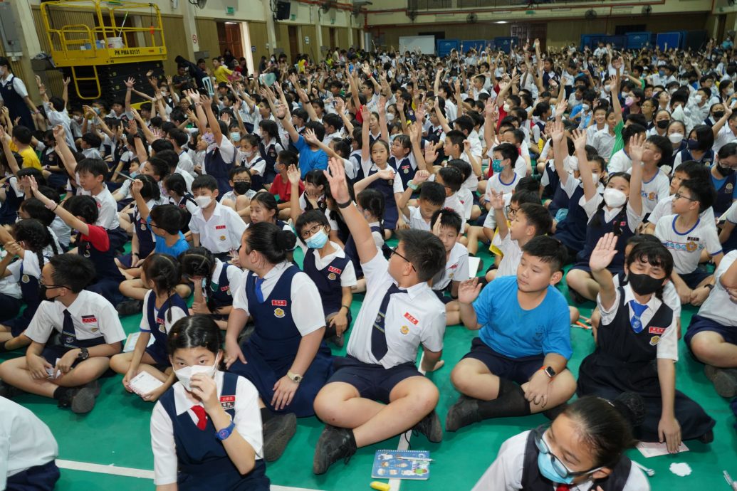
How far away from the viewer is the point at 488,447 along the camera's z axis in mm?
2834

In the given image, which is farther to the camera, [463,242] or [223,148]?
[223,148]

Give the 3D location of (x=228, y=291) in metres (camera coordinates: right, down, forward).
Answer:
(-1.15, 0.38, 4.03)

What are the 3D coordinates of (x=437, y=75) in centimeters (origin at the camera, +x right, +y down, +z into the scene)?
(134, -331, 959)

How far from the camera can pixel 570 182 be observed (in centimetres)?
486

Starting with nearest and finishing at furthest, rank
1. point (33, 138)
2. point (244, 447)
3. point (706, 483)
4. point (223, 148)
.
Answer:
point (244, 447) < point (706, 483) < point (223, 148) < point (33, 138)

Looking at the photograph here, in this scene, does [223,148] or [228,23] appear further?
[228,23]

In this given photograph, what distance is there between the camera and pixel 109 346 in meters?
3.47

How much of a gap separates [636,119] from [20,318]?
7.18 m

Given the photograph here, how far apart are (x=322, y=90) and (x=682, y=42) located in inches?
852

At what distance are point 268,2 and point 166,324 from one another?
64.9ft

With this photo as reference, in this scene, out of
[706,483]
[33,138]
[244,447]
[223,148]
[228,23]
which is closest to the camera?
[244,447]

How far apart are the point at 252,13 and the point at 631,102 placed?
51.0 feet

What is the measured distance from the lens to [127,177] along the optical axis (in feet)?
20.5

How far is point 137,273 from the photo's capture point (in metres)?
4.93

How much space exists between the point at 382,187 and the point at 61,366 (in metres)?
3.75

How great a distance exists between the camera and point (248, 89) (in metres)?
12.8

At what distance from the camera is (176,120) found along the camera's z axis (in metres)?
8.93

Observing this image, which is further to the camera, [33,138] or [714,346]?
[33,138]

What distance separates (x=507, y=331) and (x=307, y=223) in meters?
1.55

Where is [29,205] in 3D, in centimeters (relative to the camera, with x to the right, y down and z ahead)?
(-312, -37, 454)

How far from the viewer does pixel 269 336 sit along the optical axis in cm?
312

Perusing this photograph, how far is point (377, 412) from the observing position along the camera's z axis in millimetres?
2775
